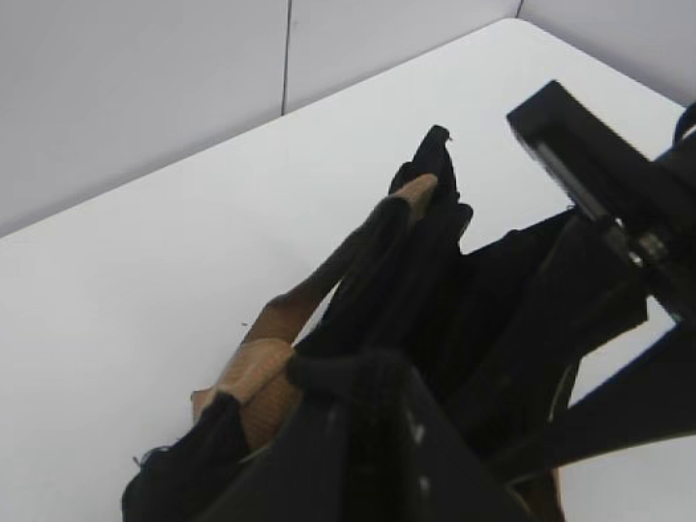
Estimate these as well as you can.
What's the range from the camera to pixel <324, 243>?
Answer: 20.7 in
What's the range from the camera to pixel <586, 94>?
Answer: 29.7 in
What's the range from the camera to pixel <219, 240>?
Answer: 20.3 in
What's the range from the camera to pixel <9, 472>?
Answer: 14.9 in
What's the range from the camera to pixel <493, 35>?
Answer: 31.8 in
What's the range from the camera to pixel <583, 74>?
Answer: 30.7 in
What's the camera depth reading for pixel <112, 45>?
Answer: 18.6 in
